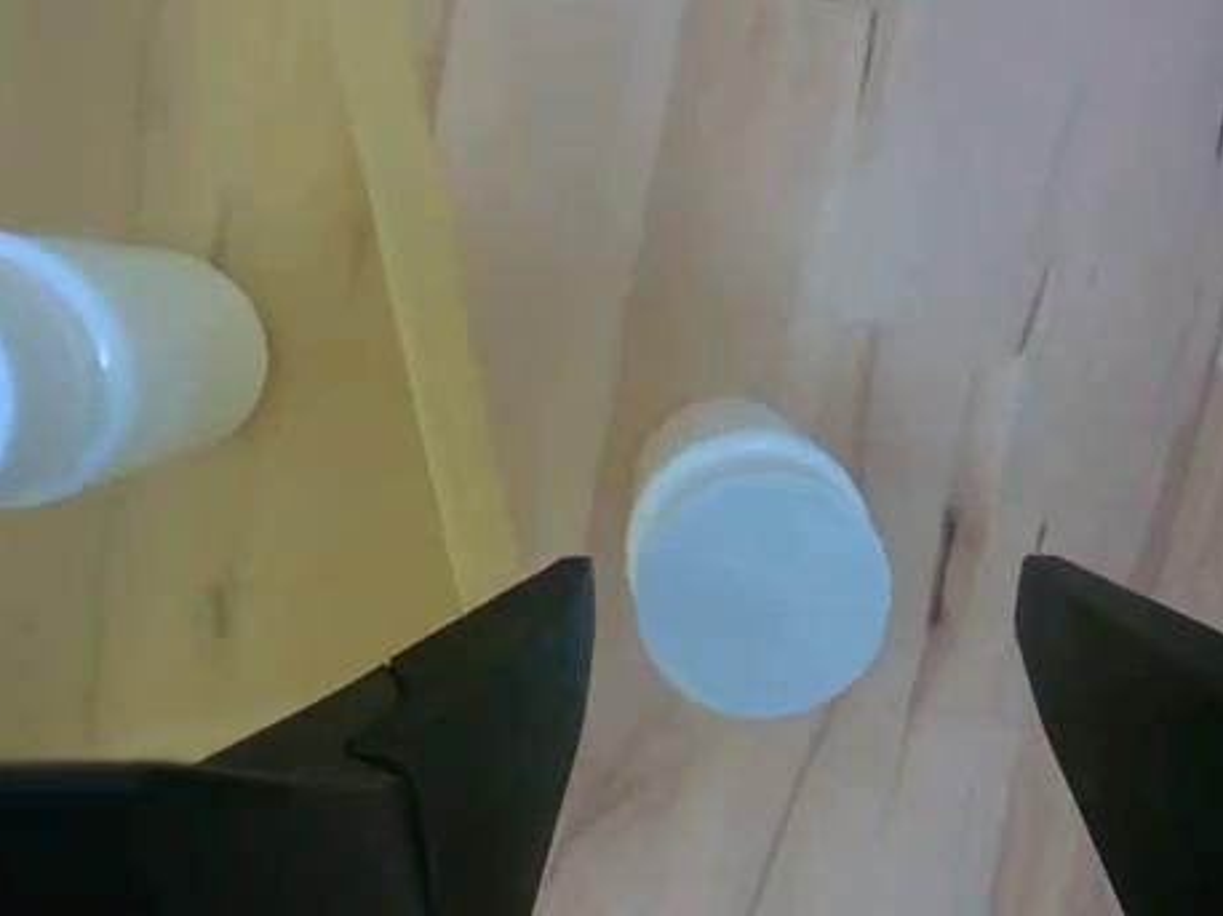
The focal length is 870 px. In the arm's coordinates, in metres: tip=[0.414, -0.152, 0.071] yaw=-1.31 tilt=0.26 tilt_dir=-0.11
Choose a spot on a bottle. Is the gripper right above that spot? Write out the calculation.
Bottle: pixel (754, 559)
Spot straight below the gripper: (801, 568)
Offset right in the picture ≈ -0.007 m
Offset up in the picture ≈ 0.002 m
Picture right, in the arm's axes = (cos(yaw), sin(yaw)) = (cos(-1.31), sin(-1.31)) = (0.258, -0.966)
Picture up, in the arm's axes = (-sin(yaw), cos(yaw)) = (0.966, 0.258)
Move = offset right × picture right + offset up × picture up = -0.007 × (0.258, -0.966) + 0.002 × (0.966, 0.258) = (0.000, 0.007) m
Goal = tip + move = (0.414, -0.152) + (0.000, 0.007) = (0.414, -0.145) m
Length of the move = √(0.000² + 0.007²) = 0.007 m
Lined up (within 0.02 m)? 0.007 < 0.02, so yes
